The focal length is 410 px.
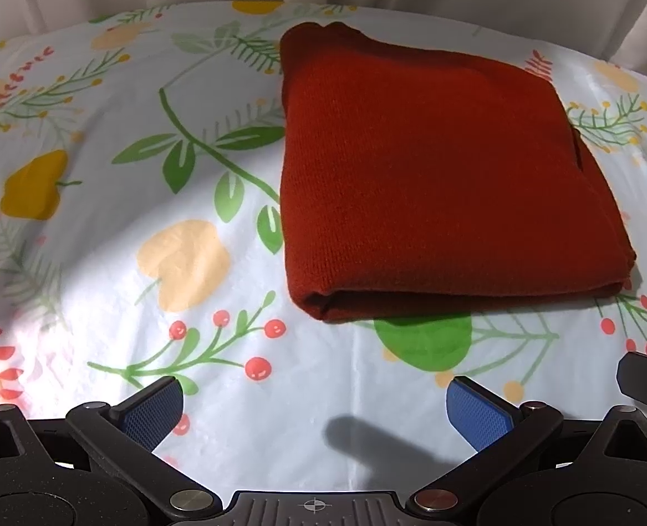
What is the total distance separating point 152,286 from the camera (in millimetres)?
237

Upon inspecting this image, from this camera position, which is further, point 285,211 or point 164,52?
point 164,52

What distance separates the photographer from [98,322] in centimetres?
22.3

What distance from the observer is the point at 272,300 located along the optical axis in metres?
0.234

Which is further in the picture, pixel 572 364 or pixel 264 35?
pixel 264 35

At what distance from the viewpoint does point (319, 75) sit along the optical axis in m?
0.253

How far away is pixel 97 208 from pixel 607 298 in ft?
1.206

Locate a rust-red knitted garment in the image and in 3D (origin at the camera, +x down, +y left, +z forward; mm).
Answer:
[428, 174], at (-49, -58, 221)

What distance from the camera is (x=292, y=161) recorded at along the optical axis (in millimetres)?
229

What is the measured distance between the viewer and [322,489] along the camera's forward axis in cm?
18.3

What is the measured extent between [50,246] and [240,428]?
0.620 feet

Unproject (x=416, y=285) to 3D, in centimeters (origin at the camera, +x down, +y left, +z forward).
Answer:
(1.1, -4.7, 20.4)

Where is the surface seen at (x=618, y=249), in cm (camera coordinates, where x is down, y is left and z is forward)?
(-1.0, -18.1, 20.7)

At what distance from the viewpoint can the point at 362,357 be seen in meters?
0.218

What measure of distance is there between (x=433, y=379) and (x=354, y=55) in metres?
0.221

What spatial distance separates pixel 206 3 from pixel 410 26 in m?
0.241

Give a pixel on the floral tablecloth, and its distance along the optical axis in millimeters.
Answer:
[90, 224], 260 millimeters

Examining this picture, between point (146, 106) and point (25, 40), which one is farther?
point (25, 40)

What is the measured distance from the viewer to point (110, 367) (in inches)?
8.27
